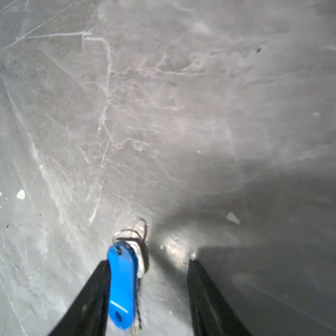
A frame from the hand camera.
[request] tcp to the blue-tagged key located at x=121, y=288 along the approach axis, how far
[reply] 8 millimetres or so.
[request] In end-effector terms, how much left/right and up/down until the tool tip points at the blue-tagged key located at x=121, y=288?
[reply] That's 15 millimetres to the left and 27 millimetres down.
